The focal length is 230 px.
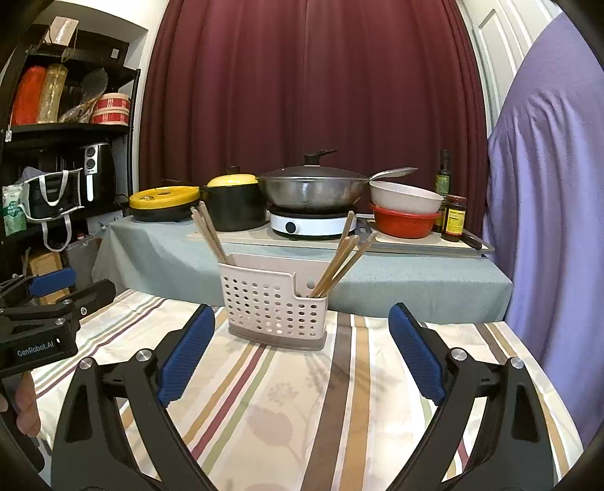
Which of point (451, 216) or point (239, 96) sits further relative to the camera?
point (239, 96)

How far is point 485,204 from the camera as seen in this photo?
69.7 centimetres

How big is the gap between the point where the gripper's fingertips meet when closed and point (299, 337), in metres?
0.273

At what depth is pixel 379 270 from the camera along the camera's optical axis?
510mm

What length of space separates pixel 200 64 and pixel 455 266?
142.6cm

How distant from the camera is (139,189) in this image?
3.410 ft

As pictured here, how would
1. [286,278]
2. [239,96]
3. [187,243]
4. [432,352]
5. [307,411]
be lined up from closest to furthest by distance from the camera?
1. [432,352]
2. [307,411]
3. [286,278]
4. [187,243]
5. [239,96]

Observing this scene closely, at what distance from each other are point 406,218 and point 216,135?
3.092 ft

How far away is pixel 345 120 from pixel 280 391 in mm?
957

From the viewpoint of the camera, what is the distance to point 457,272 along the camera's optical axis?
471mm

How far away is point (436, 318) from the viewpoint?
0.480m

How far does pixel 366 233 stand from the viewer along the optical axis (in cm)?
63.0

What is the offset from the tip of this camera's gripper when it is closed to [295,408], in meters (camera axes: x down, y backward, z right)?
(0.184, -0.125, -0.012)

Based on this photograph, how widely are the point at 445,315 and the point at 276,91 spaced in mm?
1077

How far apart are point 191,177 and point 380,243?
1020 mm

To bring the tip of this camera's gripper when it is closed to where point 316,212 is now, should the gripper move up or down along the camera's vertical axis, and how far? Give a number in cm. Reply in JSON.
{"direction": "up", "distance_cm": 11.5}

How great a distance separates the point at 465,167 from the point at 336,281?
2.492 feet

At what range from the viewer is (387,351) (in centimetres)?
36.1

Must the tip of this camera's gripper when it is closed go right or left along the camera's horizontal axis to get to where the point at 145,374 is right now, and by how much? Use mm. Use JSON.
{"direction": "left", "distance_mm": 57}

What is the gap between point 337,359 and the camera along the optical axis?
1.150 ft

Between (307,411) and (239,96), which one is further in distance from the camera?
(239,96)

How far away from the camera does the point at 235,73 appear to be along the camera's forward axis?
2.942ft

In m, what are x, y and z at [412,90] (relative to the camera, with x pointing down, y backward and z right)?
(-0.665, -0.766, 0.476)

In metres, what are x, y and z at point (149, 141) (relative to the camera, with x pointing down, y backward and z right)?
(-0.563, -0.992, -0.849)

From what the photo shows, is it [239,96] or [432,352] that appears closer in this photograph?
[432,352]

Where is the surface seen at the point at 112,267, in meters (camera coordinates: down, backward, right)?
(0.091, -0.659, -0.721)

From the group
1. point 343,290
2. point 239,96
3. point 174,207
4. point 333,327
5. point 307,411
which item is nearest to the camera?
point 307,411
